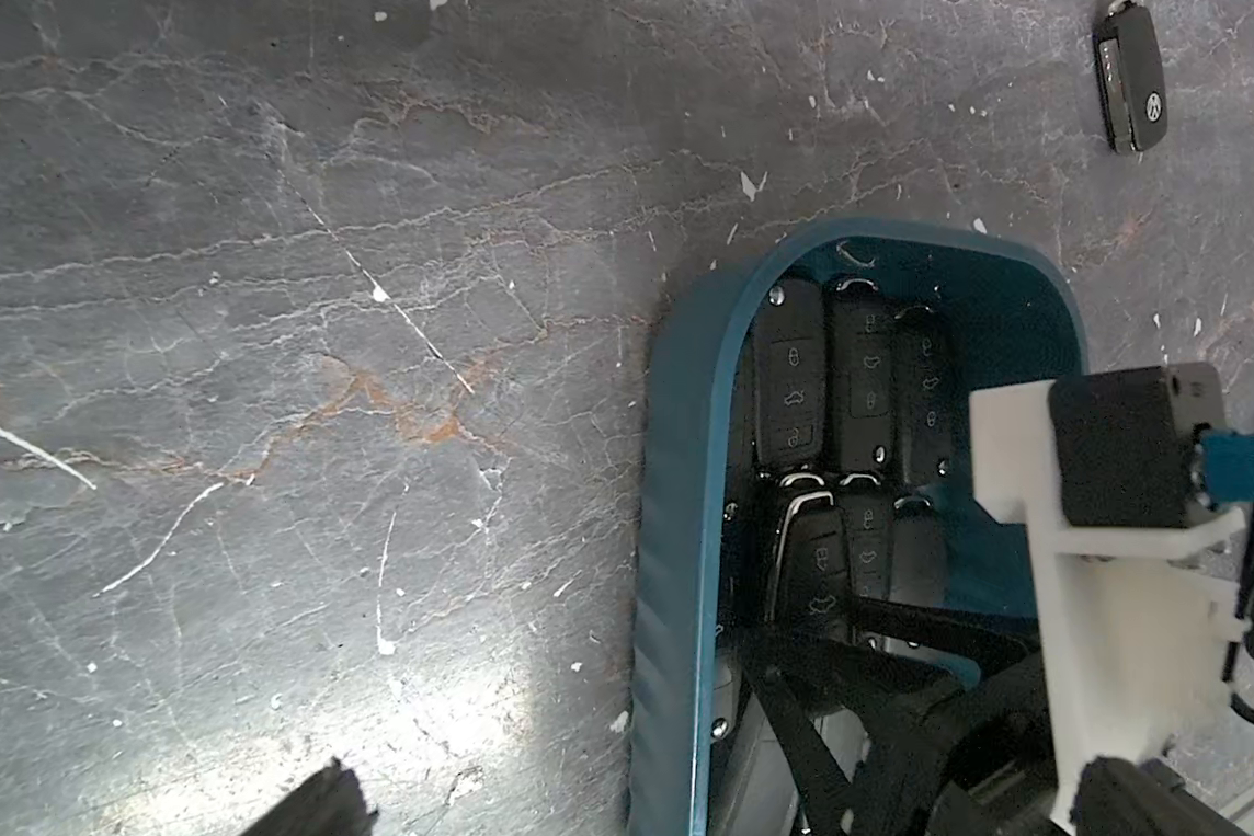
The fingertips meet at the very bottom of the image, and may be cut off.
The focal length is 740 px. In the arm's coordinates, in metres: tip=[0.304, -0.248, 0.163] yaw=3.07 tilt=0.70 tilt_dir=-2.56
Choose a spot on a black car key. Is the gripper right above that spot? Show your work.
Black car key: pixel (791, 315)
Spot straight below the gripper: (445, 554)
Offset right in the image ≈ 0.110 m
Offset up in the image ≈ 0.067 m
Image right, in the arm's axes = (cos(yaw), sin(yaw)) = (cos(3.07), sin(3.07)) = (-0.997, 0.072)
Image up, in the arm's axes = (-sin(yaw), cos(yaw)) = (-0.072, -0.997)
Move = offset right × image right + offset up × image up = 0.110 × (-0.997, 0.072) + 0.067 × (-0.072, -0.997) = (-0.114, -0.059) m
Goal = tip + move = (0.304, -0.248) + (-0.114, -0.059) = (0.190, -0.307) m
Length of the move = √((-0.114)² + (-0.059)²) = 0.128 m
Lined up (within 0.02 m)? 0.128 ≥ 0.02, so no
